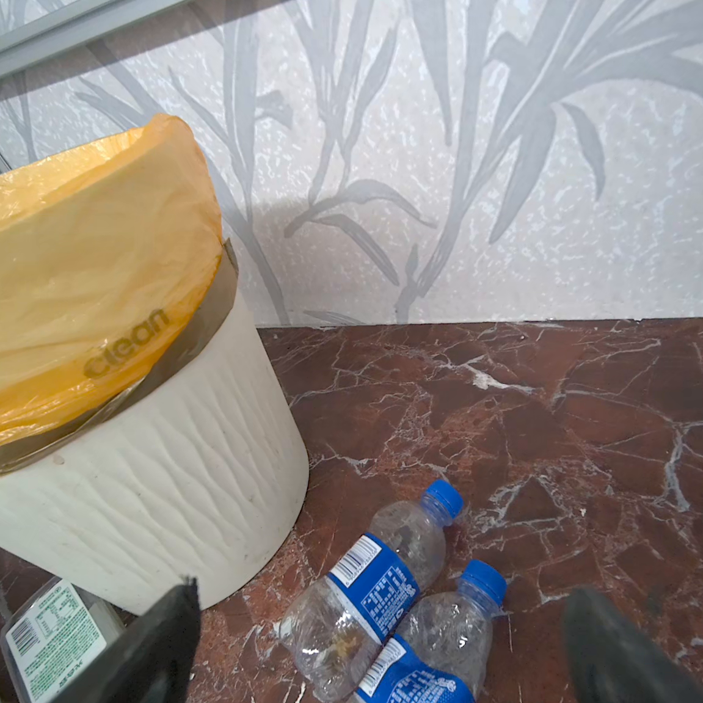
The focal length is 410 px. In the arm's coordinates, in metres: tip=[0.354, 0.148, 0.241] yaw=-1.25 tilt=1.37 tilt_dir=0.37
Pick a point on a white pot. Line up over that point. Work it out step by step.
White pot: pixel (173, 495)
Going straight down, the gripper lands: below the picture
Error right in the picture ≈ -0.159 m
Error up in the picture ≈ 0.123 m
Picture right, in the arm's axes = (cos(yaw), sin(yaw)) = (cos(-1.25), sin(-1.25)) = (0.315, -0.949)
Picture up, in the arm's axes = (-sin(yaw), cos(yaw)) = (0.949, 0.315)
Move = error right × picture right + error up × picture up = -0.159 × (0.315, -0.949) + 0.123 × (0.949, 0.315) = (0.067, 0.190) m
New position = tip + move = (0.354, 0.148) + (0.067, 0.190) = (0.421, 0.338) m
Length of the move = √(0.067² + 0.190²) = 0.201 m
Lined up before moving (within 0.02 m)? 0.201 ≥ 0.02, so no
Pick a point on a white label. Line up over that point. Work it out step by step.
White label: pixel (55, 637)
Going straight down, the gripper lands: below the picture
Error right in the picture ≈ -0.308 m
Error up in the picture ≈ 0.091 m
Picture right, in the arm's axes = (cos(yaw), sin(yaw)) = (cos(-1.25), sin(-1.25)) = (0.315, -0.949)
Picture up, in the arm's axes = (-sin(yaw), cos(yaw)) = (0.949, 0.315)
Move = error right × picture right + error up × picture up = -0.308 × (0.315, -0.949) + 0.091 × (0.949, 0.315) = (-0.011, 0.321) m
New position = tip + move = (0.354, 0.148) + (-0.011, 0.321) = (0.343, 0.469) m
Length of the move = √((-0.011)² + 0.321²) = 0.321 m
Lined up before moving (within 0.02 m)? 0.321 ≥ 0.02, so no
